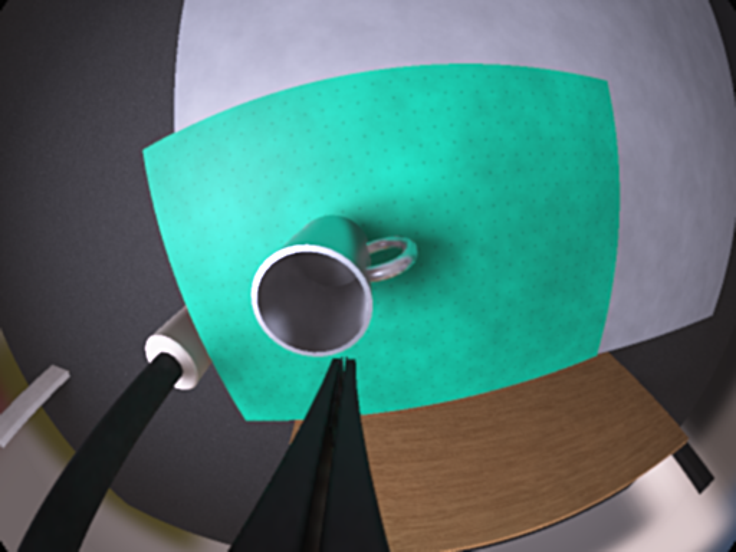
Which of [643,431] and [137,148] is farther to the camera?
[137,148]

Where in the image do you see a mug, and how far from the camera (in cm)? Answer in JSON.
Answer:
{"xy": [324, 285], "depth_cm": 27.5}

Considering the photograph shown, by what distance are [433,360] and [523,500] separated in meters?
0.441

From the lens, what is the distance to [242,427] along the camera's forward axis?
1256mm

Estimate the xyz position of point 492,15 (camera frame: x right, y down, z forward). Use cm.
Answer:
(12.6, -26.5, 17.8)

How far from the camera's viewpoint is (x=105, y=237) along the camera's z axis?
2.899 feet

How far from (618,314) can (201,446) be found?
6.789 feet

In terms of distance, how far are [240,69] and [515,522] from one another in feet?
2.632

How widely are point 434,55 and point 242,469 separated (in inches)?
83.74

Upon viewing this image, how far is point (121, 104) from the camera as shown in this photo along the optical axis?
2.244 feet

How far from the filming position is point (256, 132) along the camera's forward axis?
0.741ft

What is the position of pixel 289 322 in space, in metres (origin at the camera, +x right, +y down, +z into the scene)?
(-0.056, 0.033, 0.193)

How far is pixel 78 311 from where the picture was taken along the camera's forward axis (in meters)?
1.026

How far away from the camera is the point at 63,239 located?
87.3 centimetres

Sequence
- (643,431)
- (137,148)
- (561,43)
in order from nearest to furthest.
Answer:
1. (561,43)
2. (643,431)
3. (137,148)

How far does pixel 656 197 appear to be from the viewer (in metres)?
0.237

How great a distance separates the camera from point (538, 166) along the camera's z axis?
0.771ft

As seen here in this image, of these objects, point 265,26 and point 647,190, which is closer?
point 265,26
